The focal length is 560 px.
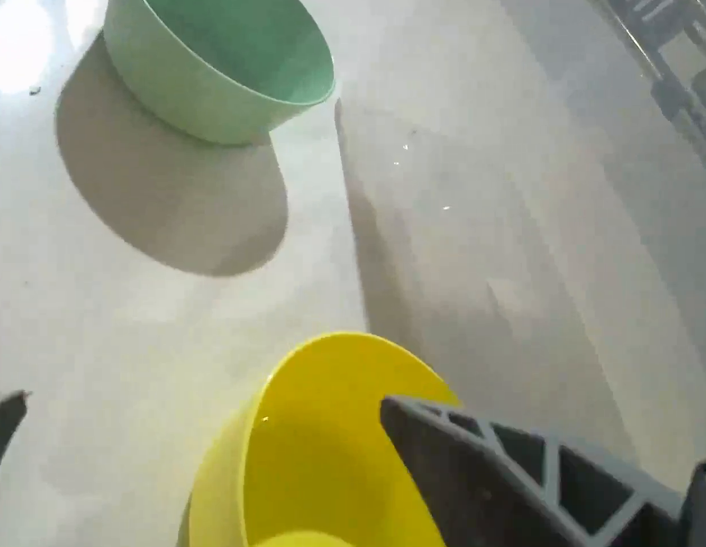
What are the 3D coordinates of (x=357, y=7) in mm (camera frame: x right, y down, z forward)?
(11, -237, 490)

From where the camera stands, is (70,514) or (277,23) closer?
(70,514)

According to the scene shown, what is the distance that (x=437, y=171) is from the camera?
305 mm

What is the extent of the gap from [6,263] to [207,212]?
0.308 ft

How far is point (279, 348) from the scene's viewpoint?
9.03 inches

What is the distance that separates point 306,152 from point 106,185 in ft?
0.451

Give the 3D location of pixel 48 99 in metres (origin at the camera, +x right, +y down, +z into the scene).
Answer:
(-0.119, -0.070, 0.198)

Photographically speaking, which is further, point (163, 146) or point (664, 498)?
point (163, 146)

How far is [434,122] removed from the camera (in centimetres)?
30.8

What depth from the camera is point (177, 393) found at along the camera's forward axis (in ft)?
0.606

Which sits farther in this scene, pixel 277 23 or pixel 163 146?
pixel 277 23

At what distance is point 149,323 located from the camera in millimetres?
188

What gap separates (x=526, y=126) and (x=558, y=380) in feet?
0.375

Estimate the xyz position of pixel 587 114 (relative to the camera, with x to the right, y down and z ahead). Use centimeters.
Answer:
(10.2, -6.7, 24.9)

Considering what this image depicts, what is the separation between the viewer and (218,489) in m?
0.145

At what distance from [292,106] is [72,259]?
4.46 inches

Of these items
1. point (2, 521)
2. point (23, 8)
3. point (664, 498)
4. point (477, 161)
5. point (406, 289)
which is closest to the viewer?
point (664, 498)

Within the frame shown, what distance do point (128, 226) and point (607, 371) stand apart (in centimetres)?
19.6

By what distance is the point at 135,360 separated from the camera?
0.178 meters

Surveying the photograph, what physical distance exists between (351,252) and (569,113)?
120 mm

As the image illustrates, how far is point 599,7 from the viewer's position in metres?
0.246

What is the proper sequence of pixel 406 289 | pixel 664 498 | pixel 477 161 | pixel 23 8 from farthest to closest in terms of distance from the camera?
pixel 406 289 → pixel 477 161 → pixel 23 8 → pixel 664 498

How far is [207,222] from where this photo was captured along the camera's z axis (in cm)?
23.3
